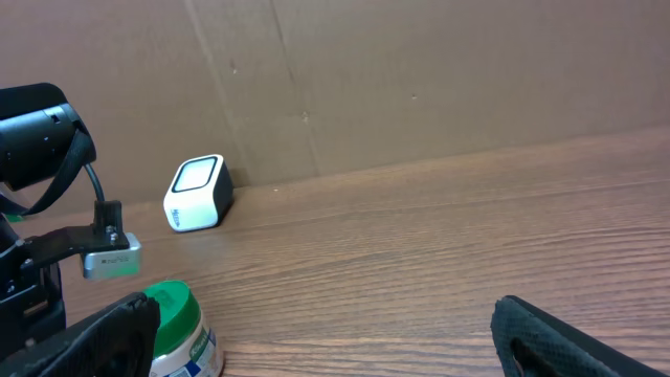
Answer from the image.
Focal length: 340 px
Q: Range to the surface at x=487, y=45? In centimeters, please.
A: 51.1 cm from the camera.
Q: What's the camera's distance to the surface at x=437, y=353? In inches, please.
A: 10.9 in, roughly.
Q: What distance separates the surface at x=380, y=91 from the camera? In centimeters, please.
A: That's 57.1 cm.
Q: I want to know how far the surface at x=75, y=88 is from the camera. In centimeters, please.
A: I'd say 66.7 cm.
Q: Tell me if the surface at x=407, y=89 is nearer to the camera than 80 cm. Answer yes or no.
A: yes
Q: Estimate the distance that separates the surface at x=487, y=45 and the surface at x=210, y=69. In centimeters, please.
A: ~46.0 cm
